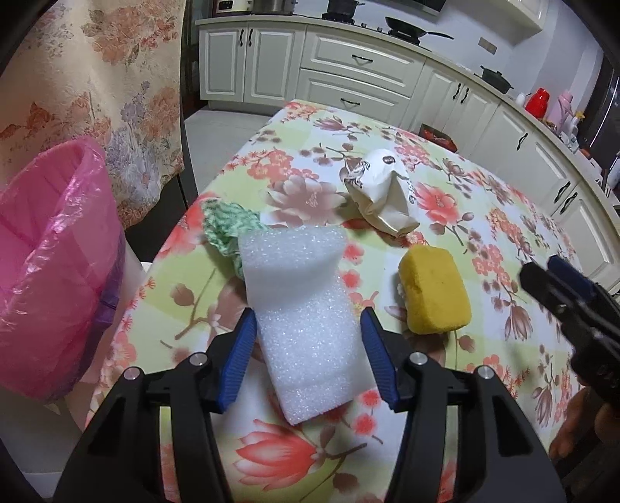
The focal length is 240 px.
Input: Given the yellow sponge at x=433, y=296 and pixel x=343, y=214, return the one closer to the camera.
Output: The yellow sponge at x=433, y=296.
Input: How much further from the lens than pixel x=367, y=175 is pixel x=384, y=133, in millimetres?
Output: 150 millimeters.
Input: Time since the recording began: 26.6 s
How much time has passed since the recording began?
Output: 26.6 s have passed since the recording began.
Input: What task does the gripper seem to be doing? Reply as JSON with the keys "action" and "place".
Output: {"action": "picking up or putting down an item", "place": "table with a floral cloth"}
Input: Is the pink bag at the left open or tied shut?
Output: Open
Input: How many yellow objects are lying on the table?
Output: There is one yellow object on the table.
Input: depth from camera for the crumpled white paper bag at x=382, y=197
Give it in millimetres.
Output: 193 millimeters.
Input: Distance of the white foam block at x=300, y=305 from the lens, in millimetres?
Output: 111 millimeters.
